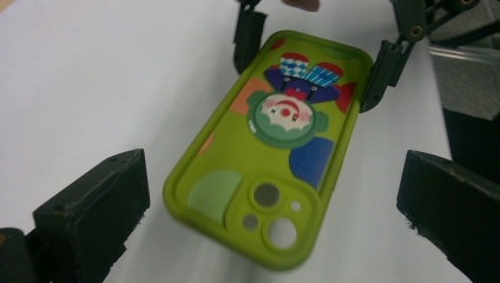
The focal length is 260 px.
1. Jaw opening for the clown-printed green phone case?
0.076 m
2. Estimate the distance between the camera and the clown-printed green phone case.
0.129 m
